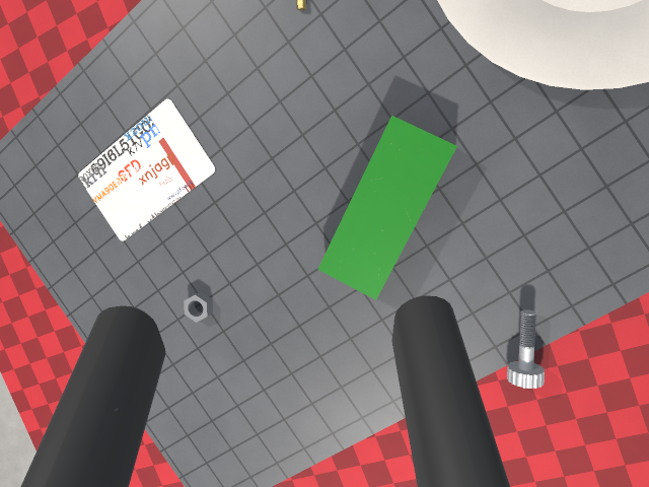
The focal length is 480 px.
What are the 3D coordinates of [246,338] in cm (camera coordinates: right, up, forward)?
(-5.1, -6.2, 31.3)

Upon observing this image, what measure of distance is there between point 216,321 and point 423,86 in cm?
19.3

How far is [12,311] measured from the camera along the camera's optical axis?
35.3 cm

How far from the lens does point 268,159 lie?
0.29 metres

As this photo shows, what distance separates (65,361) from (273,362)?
0.528ft

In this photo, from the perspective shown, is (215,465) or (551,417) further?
(215,465)

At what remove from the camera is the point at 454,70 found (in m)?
0.26

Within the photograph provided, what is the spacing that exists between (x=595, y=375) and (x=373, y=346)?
0.12m

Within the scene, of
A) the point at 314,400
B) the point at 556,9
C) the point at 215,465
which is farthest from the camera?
the point at 215,465

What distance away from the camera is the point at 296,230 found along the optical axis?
292 mm

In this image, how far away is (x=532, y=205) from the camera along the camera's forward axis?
26.0 centimetres

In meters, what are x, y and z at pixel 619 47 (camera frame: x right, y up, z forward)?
(0.140, 0.093, 0.228)

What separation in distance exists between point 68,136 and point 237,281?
14.9cm

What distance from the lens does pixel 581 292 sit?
26.1cm

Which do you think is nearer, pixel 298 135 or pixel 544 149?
pixel 544 149

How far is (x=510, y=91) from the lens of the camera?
0.25 m

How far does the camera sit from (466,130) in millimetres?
261
